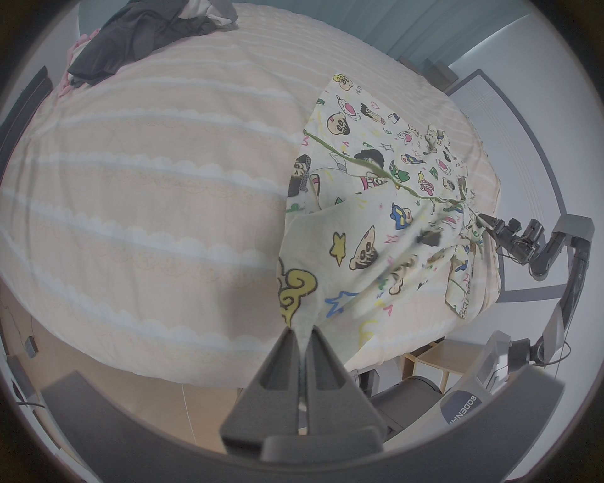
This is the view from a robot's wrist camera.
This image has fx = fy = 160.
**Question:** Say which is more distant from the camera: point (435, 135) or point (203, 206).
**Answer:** Point (435, 135).

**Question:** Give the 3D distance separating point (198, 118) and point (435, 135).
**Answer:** About 59.3 cm.

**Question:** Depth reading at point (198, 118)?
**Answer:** About 14.7 cm.

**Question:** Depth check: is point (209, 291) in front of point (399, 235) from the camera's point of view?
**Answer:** Yes.

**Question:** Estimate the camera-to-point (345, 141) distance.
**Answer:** About 20.9 cm.

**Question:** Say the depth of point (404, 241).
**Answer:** About 18.8 cm.

